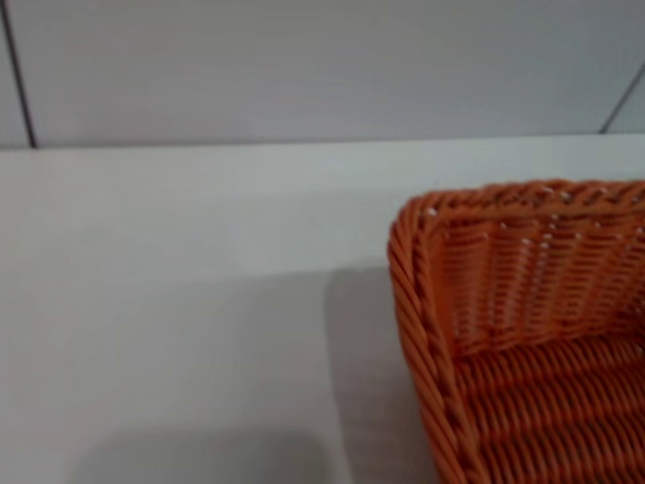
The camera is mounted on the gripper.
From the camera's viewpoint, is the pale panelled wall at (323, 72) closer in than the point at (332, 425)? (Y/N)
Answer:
N
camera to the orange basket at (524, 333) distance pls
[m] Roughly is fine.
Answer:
0.33
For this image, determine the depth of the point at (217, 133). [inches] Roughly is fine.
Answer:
16
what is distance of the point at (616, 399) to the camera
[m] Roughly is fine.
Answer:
0.31
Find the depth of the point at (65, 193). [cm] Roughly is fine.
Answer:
36
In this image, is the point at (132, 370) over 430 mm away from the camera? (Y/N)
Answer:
N
